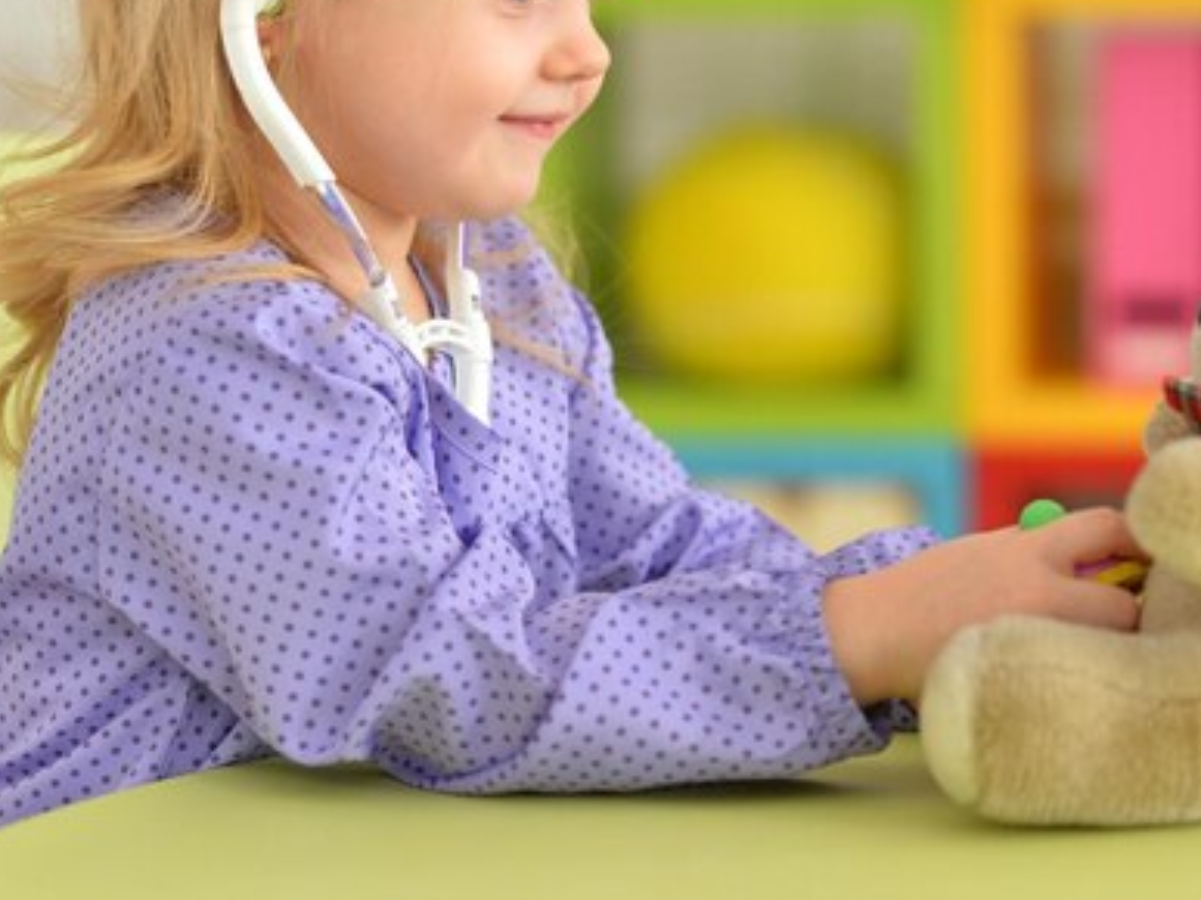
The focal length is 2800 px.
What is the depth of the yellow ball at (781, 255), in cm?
257.2
